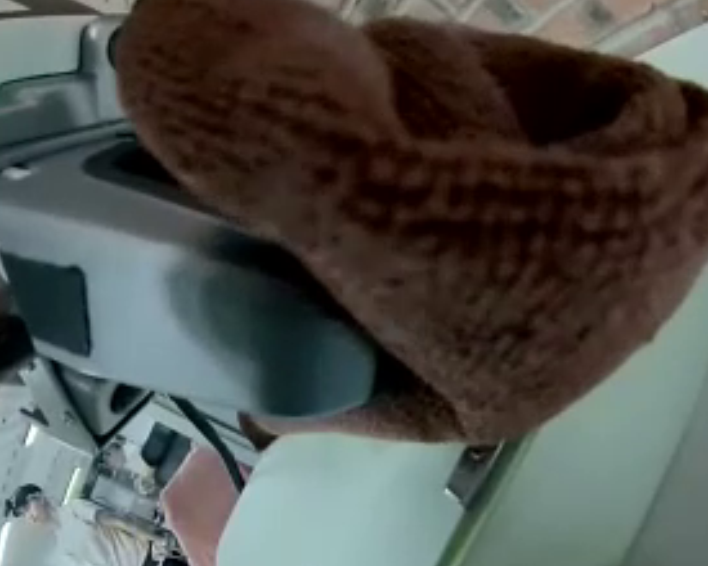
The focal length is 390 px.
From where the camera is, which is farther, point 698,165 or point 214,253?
point 214,253

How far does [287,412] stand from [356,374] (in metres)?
0.017

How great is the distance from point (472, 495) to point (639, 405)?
37 mm

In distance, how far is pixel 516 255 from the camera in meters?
0.043

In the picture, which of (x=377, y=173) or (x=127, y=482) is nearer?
(x=377, y=173)

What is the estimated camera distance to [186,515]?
43.88 inches

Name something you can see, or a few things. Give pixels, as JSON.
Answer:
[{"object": "cloth", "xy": [438, 207]}]

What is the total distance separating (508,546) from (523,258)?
5.8cm

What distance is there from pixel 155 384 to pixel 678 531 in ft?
0.423

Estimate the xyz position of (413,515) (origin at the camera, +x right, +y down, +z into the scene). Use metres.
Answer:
(0.009, 0.043, 0.063)

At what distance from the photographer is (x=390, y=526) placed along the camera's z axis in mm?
67

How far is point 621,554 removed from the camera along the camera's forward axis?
0.067 metres

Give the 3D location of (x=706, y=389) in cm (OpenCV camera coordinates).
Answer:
(10.0, 2.5, 7.9)

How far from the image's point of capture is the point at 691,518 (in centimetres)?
6.0

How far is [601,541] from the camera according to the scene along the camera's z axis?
1.92 inches

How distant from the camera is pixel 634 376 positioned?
54 millimetres

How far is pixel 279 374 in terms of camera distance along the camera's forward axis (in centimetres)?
6.8

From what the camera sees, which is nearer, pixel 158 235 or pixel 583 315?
pixel 583 315
